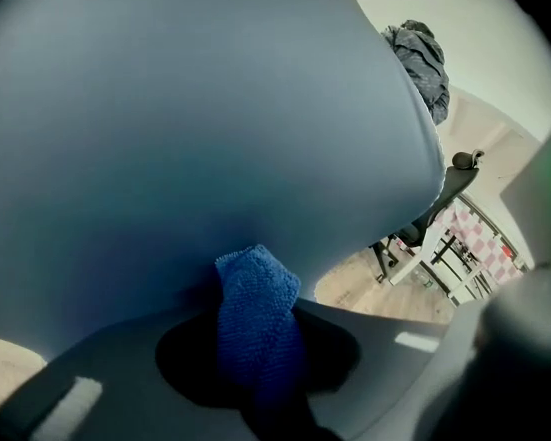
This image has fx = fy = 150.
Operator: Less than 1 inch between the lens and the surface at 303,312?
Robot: no
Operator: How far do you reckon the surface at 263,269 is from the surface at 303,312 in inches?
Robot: Best guess: 1.3 inches.
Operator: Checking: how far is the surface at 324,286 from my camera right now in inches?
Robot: Somewhere near 31.7 inches.
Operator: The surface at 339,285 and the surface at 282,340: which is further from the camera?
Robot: The surface at 339,285 lies farther out.
